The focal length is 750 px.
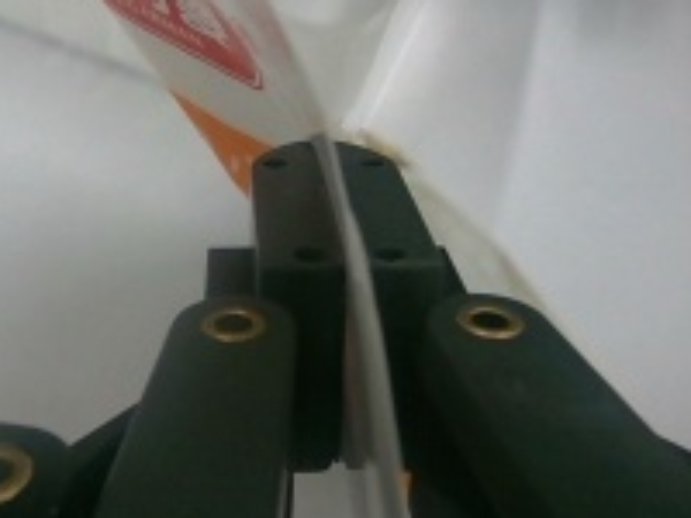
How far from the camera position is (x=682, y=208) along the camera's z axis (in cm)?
28.4

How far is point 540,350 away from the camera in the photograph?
7.6cm

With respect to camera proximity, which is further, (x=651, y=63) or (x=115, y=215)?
(x=651, y=63)

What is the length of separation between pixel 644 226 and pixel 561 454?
231mm

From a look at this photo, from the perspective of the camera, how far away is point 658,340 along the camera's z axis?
0.244 metres

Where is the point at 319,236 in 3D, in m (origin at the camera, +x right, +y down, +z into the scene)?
(-0.003, -0.003, 0.093)

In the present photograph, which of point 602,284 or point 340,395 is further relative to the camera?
point 602,284

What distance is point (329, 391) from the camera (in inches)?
3.57

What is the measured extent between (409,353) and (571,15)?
31.0 centimetres

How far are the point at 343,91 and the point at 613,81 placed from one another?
0.472ft

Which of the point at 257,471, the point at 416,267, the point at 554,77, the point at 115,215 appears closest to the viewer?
the point at 257,471

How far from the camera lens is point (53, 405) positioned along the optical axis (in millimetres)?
192

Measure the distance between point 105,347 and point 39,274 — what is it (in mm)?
32

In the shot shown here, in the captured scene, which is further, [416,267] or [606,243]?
[606,243]

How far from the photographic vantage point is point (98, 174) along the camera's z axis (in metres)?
0.243

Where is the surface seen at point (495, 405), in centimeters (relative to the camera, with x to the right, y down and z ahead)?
(1.3, 1.3, 6.8)

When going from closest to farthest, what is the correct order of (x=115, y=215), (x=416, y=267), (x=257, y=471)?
(x=257, y=471)
(x=416, y=267)
(x=115, y=215)

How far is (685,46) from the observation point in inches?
13.90

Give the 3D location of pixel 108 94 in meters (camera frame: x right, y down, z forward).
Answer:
(-0.087, -0.060, 0.266)

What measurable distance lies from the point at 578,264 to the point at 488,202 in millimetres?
36

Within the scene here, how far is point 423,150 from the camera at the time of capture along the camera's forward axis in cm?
27.9

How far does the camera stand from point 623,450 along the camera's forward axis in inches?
2.50
